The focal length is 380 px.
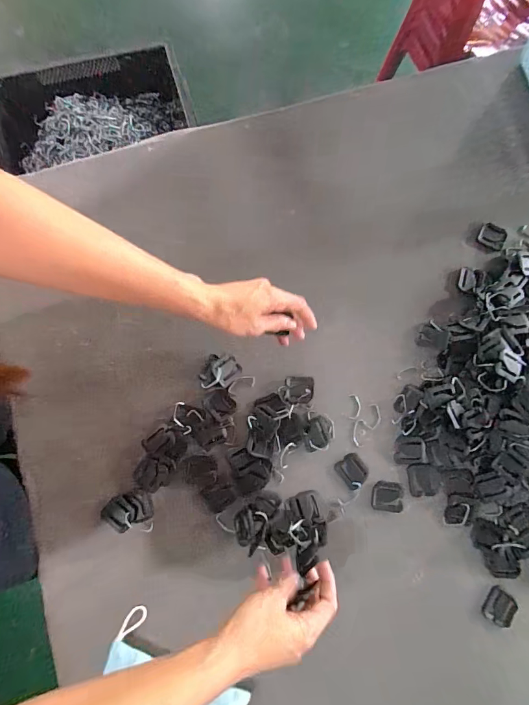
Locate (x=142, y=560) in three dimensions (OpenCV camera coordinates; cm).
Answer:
(-15.0, 25.7, 46.7)

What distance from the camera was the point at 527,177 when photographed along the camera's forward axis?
592 millimetres

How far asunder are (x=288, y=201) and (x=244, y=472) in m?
0.375

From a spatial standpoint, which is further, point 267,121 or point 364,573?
point 267,121

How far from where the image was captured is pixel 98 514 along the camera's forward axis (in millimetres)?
467

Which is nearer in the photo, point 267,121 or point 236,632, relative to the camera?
point 236,632

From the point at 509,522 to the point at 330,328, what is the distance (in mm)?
328

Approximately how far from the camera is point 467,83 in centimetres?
61.7

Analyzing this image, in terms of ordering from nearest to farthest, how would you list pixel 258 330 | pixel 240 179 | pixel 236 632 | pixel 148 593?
pixel 236 632 → pixel 258 330 → pixel 148 593 → pixel 240 179

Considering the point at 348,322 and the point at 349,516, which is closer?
the point at 349,516

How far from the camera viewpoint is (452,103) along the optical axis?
610 millimetres

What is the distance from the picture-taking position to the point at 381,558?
1.560ft

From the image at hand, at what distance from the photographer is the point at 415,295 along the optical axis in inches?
21.12

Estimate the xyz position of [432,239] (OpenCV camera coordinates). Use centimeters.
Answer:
(24.6, -16.6, 55.6)

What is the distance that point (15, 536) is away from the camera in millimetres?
453

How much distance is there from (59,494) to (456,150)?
0.762 m

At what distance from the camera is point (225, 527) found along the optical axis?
466mm

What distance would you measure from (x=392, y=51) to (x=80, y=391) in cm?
132.8

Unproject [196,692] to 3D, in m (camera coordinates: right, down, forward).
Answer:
(-0.049, 0.246, 0.274)

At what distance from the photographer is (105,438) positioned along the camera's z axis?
502 mm

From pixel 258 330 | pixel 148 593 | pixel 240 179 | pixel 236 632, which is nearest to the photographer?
pixel 236 632

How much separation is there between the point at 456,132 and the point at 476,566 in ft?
2.082
